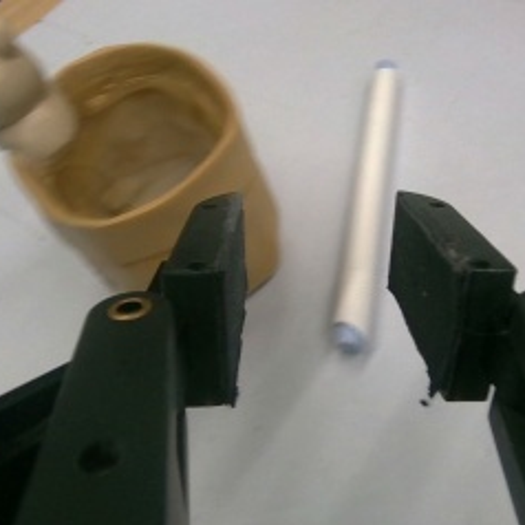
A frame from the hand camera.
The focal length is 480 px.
Q1. The stick: how wide? Answer in a sentence.
A1. I'd say 0.016 metres.

Q2. I'm trying to tell which is farther from the camera, the cup or the stick. Answer in a sentence.
A2. The stick is farther.

